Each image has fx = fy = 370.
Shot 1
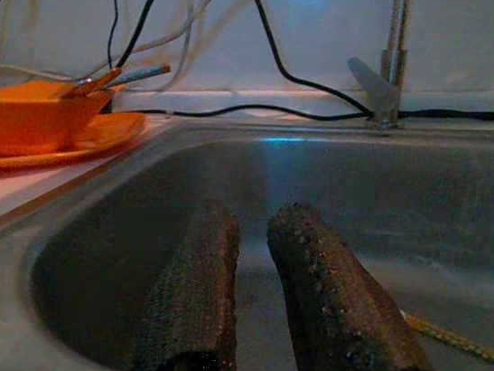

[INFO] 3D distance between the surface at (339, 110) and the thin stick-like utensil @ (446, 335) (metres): 0.287
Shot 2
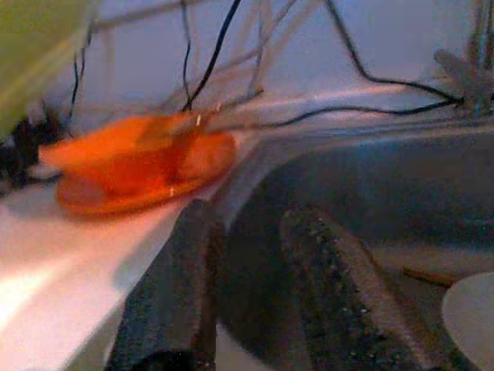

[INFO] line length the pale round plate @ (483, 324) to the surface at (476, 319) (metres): 0.008
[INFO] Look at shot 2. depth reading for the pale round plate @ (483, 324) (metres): 0.348
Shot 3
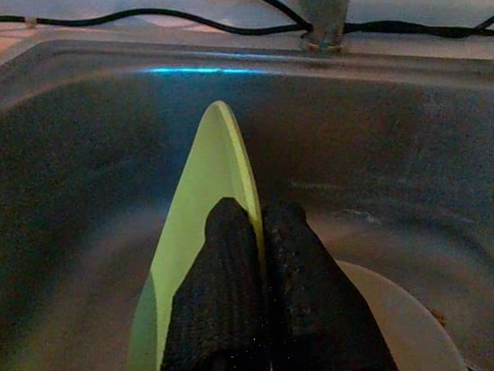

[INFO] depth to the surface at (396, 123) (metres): 0.312
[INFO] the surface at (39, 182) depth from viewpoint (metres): 0.263
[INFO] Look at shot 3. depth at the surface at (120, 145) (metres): 0.313
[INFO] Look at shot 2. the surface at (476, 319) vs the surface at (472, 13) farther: surface at (472, 13)
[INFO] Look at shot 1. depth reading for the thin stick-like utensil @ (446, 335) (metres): 0.381
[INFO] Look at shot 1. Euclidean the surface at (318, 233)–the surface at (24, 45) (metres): 0.652
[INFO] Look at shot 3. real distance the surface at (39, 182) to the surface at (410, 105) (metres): 0.300
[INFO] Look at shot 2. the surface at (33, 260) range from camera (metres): 0.295
